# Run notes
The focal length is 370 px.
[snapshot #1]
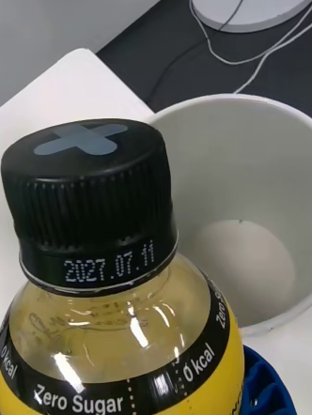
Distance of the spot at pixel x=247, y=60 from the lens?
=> Somewhere near 160.9 cm.
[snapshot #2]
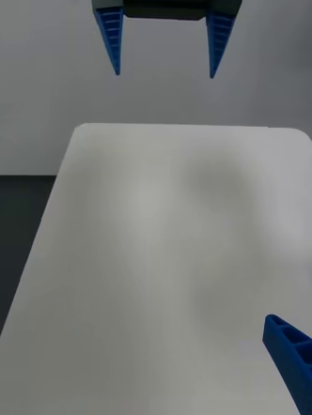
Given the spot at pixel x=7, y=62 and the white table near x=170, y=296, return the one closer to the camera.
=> The white table near x=170, y=296 is nearer.
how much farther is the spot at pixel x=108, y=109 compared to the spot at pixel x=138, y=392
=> Around 141.6 cm, I think.
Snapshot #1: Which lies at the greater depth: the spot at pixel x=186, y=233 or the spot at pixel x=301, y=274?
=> the spot at pixel x=186, y=233
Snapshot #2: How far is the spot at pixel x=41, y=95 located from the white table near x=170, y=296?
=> I get 151.8 cm.
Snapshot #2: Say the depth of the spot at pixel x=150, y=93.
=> Roughly 180.8 cm from the viewpoint.
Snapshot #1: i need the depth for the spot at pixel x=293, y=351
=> Roughly 43.9 cm.
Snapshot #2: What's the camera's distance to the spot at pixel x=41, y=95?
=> About 177.6 cm from the camera.
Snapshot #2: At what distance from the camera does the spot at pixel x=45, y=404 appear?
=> Roughly 40.4 cm.
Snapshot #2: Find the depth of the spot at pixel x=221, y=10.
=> I'd estimate 43.7 cm.
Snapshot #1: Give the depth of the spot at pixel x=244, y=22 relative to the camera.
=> The depth is 164.1 cm.
